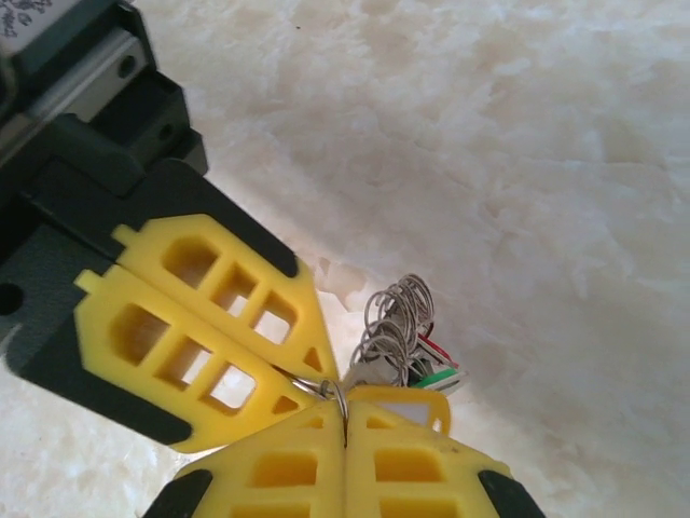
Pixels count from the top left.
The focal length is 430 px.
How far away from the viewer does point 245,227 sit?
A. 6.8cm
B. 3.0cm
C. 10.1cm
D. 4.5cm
C.

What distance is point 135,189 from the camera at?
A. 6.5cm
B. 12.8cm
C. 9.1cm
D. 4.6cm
C.

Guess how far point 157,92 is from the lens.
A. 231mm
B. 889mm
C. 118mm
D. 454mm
C.

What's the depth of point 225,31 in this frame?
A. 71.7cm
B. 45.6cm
B.

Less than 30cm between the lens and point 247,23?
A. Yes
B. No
B.

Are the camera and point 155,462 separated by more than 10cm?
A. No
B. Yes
B.

